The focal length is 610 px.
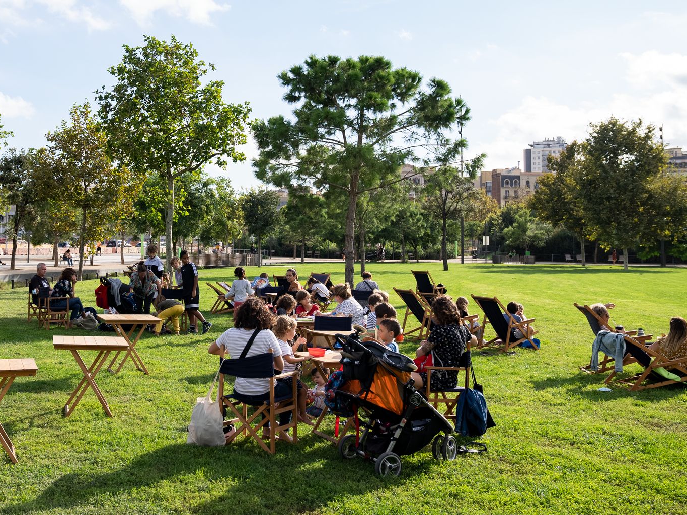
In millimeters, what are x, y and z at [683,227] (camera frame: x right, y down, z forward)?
(22513, -2017, 40890)

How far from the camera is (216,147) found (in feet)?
57.2

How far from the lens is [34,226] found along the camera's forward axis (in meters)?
40.6

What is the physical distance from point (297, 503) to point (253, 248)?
182ft

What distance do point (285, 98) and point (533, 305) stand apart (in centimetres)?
955

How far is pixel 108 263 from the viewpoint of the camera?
156ft

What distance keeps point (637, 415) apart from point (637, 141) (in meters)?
39.6

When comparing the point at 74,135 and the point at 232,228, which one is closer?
the point at 74,135

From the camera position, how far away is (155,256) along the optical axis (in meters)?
12.6

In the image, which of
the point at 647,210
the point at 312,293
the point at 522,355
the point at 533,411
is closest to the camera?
the point at 533,411

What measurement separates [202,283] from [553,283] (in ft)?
48.4

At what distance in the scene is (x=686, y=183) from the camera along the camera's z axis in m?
41.8

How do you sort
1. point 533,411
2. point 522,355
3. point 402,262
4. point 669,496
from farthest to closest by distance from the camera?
point 402,262 → point 522,355 → point 533,411 → point 669,496

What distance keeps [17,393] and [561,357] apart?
7538 millimetres

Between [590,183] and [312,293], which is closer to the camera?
[312,293]

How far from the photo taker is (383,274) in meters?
32.5

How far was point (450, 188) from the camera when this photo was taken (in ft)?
71.9

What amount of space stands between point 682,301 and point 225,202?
91.3 feet

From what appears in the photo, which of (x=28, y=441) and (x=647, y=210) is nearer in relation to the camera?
(x=28, y=441)

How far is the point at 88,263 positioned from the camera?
150ft

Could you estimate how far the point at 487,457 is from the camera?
16.7 ft

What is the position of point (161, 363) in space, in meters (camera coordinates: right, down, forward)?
(-2.54, 1.49, 8.52)

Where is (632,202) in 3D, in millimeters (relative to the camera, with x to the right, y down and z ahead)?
(19027, -3600, 40648)
